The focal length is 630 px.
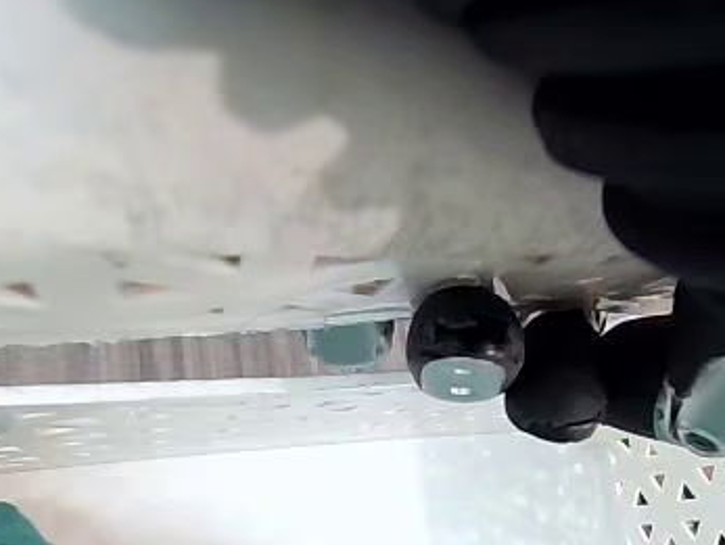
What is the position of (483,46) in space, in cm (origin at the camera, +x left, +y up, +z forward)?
(-1.0, 1.9, 5.5)

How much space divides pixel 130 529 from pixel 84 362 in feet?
0.343

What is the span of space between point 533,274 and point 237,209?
43 mm

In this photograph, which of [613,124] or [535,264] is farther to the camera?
[535,264]

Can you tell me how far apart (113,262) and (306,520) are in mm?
177

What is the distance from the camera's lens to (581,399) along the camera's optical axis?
95 mm

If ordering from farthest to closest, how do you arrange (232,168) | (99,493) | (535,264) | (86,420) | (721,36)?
1. (99,493)
2. (86,420)
3. (535,264)
4. (232,168)
5. (721,36)

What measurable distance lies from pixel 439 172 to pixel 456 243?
1.4 centimetres

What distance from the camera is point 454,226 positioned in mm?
76

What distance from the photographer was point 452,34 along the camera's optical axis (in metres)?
0.056

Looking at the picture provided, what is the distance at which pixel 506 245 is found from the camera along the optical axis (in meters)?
0.081

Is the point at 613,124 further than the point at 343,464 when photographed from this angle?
No

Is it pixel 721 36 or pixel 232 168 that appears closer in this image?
pixel 721 36

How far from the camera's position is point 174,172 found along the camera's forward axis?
0.061 m

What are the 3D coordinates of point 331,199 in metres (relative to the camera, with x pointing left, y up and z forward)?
(0.003, 0.007, 0.067)

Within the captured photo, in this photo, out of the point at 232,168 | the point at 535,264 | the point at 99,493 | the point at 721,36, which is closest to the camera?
the point at 721,36

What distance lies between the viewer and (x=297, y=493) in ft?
0.750

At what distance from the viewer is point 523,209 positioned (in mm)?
74

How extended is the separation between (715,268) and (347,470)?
0.199 meters

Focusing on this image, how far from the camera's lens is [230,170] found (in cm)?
6.2

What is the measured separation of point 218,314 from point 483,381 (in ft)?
0.125

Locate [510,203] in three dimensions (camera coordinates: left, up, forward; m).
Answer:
(-0.017, 0.008, 0.073)

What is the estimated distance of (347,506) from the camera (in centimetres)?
22.9
